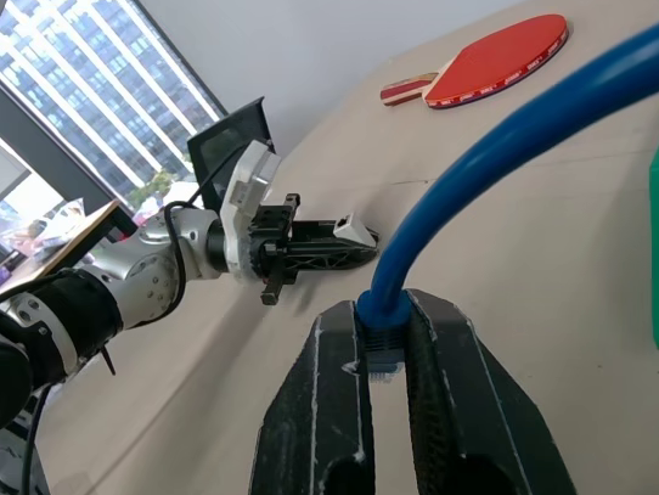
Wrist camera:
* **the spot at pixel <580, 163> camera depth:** 11.8 in.
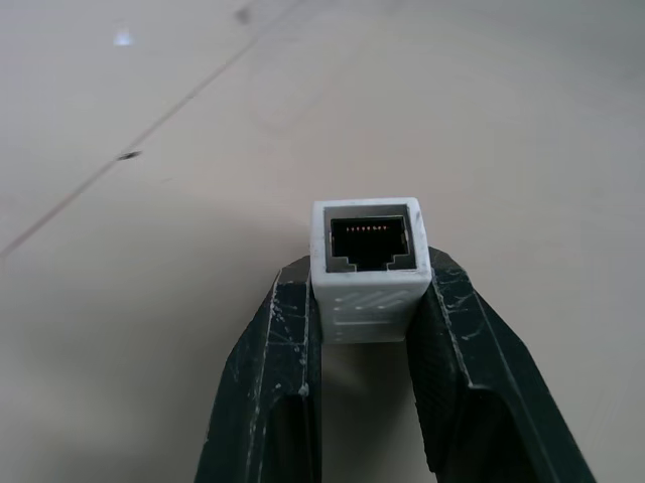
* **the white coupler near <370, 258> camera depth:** 3.2 in.
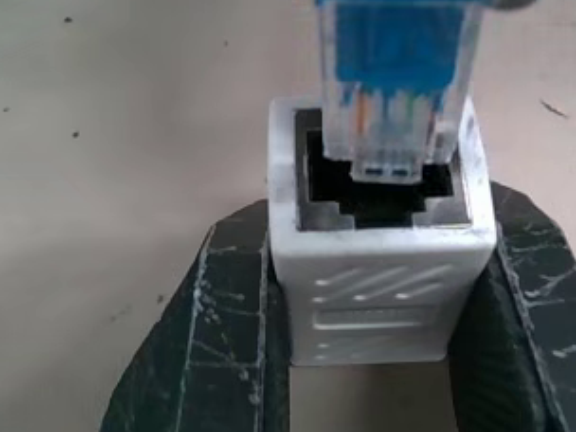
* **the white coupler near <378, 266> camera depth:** 2.8 in.
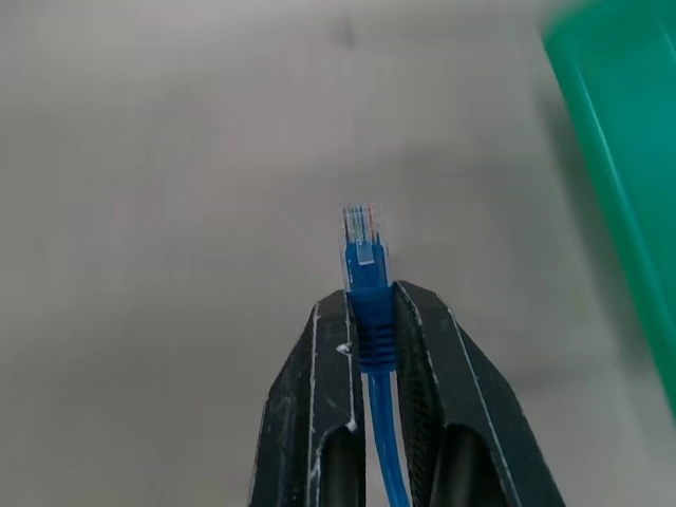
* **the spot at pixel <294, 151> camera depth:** 5.1 in.
